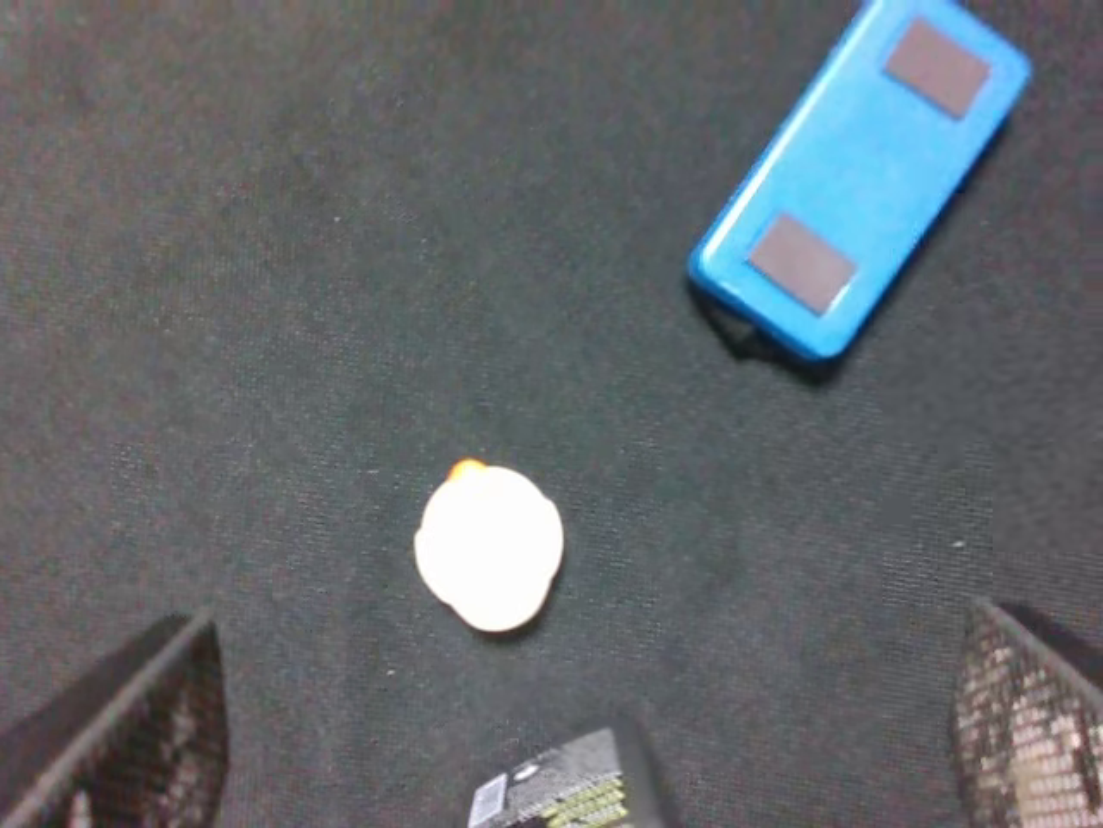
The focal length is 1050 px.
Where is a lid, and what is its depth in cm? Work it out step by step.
Position in the image: (492, 549)
Endpoints: (455, 613), (524, 476)
Apparent span = sqrt((524 - 455)^2 + (613 - 476)^2) = 153 px
Real span: about 4.8 cm
Distance from the camera = focal length * real span / apparent span = 1050 * 4.8 / 153 = 32.9 cm
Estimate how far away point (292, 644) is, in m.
0.34
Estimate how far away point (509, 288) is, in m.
0.34
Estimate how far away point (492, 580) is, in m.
0.33
